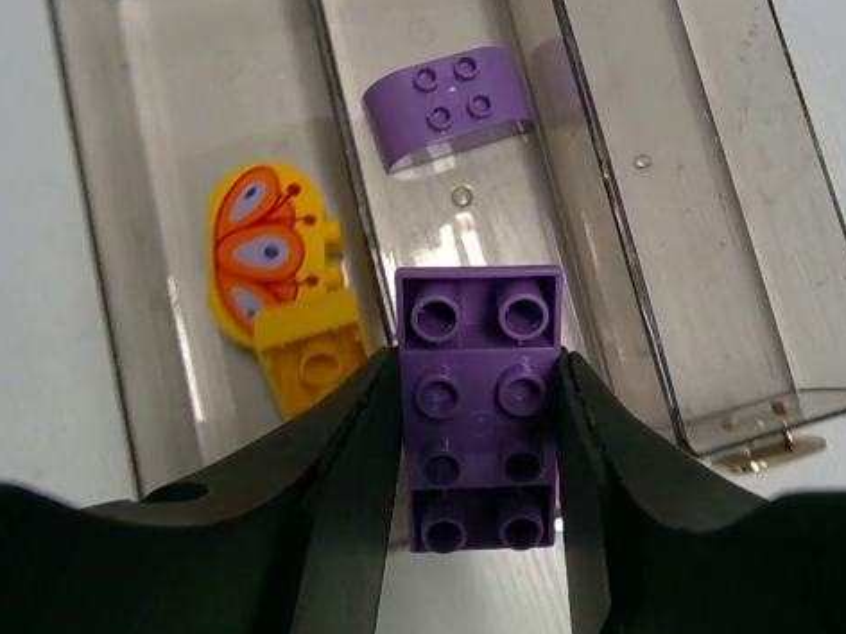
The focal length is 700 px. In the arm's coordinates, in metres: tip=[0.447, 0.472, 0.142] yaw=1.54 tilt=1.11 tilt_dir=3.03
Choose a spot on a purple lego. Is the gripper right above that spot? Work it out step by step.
Purple lego: pixel (481, 350)
Where the gripper would land: (481, 368)
Error right in the picture ~ -0.001 m
Error up in the picture ~ 0.002 m
Picture right, in the arm's axes = (cos(yaw), sin(yaw)) = (cos(1.54), sin(1.54)) = (0.031, 1.000)
Picture up, in the arm's axes = (-sin(yaw), cos(yaw)) = (-1.000, 0.031)
Move = error right * picture right + error up * picture up = -0.001 * (0.031, 1.000) + 0.002 * (-1.000, 0.031) = (-0.002, -0.001) m
New position = tip + move = (0.447, 0.472) + (-0.002, -0.001) = (0.445, 0.471) m
Length of the move = sqrt((-0.002)**2 + (-0.001)**2) = 0.002 m
Lined up (within 0.02 m)? 0.002 < 0.02, so yes
